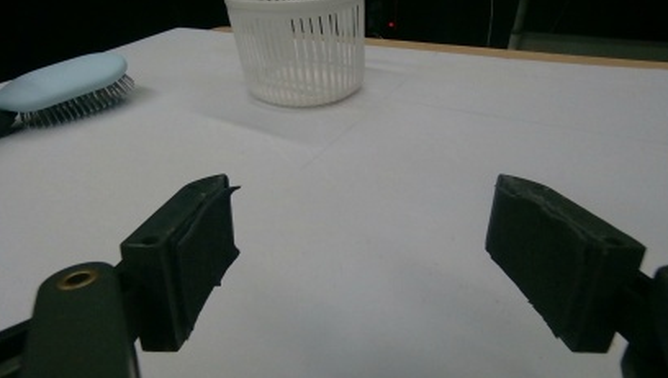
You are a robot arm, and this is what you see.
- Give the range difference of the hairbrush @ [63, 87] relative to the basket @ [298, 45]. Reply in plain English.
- Around 0.055 m deeper.
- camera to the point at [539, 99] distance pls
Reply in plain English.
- It's roughly 0.315 m from the lens.
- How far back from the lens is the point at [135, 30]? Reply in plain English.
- I'd say 1.131 m.
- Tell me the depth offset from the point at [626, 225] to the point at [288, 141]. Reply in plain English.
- Roughly 0.100 m farther from the camera.
